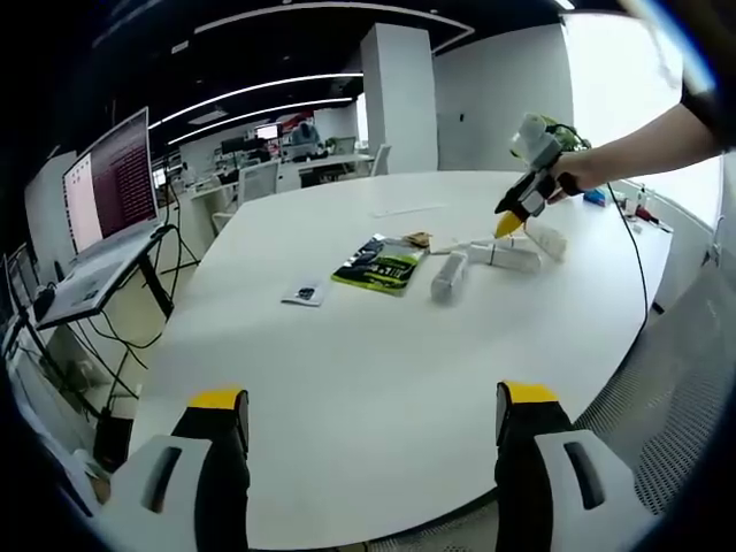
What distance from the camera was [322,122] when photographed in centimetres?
504.1

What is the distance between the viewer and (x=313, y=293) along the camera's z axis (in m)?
0.34

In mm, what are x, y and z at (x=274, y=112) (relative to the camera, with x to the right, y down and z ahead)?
(-2450, -4093, 4719)

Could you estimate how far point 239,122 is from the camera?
4.54 meters

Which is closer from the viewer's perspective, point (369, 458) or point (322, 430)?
point (369, 458)

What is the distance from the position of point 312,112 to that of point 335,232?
241.62 inches

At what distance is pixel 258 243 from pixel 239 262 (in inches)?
3.66

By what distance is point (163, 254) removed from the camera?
2.03m

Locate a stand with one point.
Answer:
[153,283]

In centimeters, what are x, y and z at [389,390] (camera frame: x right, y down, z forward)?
(1.5, 10.5, 20.5)

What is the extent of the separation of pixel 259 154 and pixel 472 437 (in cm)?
470.0

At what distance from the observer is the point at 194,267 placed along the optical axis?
2.21 metres

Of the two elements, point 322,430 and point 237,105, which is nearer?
point 322,430

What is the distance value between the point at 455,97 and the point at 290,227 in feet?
12.74

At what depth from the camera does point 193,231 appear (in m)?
2.08

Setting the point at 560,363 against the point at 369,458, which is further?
the point at 560,363

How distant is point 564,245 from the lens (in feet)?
1.16

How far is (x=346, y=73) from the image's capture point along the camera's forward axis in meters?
3.85
